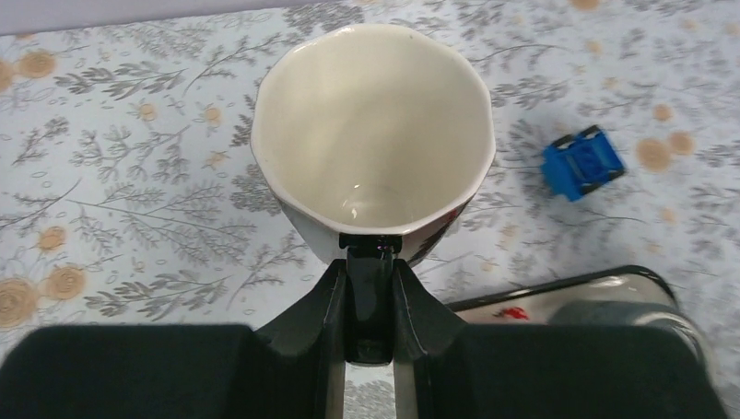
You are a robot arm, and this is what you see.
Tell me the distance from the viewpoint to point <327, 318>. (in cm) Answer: Approx. 8.8 centimetres
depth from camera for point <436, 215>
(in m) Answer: Approx. 0.121 metres
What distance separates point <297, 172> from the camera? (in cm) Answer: Approx. 15.5 centimetres
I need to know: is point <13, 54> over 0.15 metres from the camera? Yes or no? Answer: Yes
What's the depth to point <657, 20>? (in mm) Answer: Approx. 462 millimetres
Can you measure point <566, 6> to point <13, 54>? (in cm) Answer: Approx. 56.3 centimetres
